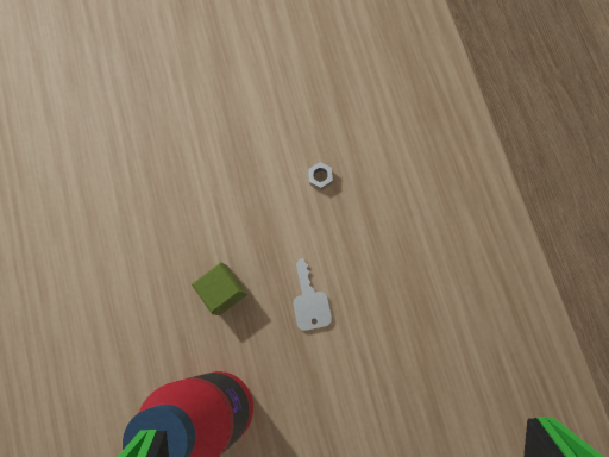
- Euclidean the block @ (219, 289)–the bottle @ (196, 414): 3.9 inches
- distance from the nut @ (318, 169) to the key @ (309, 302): 3.6 inches
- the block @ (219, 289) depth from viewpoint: 13.8 inches
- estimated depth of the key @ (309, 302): 14.3 inches
